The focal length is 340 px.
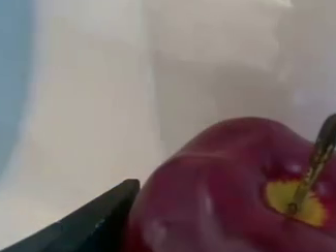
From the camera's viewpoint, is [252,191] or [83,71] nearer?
[252,191]

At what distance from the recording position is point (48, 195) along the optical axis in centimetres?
19.6

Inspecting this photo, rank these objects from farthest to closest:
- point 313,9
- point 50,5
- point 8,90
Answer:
point 8,90 → point 50,5 → point 313,9

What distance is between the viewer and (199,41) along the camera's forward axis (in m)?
0.133

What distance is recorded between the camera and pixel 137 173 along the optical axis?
164 millimetres

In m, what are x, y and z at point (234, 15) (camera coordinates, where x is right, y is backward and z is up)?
(0.025, -0.124, 0.041)

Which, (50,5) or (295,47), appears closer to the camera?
(295,47)

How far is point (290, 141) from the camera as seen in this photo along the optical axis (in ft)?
0.269

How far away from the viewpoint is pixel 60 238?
0.225 feet

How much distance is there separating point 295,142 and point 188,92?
6.6cm

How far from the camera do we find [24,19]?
166mm

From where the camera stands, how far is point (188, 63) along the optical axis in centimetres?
13.7

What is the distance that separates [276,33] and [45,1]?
0.103 meters

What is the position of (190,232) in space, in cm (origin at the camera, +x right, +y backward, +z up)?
(0.5, -6.6, -2.1)

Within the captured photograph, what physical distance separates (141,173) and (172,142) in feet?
0.081

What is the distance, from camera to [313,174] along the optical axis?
71 millimetres
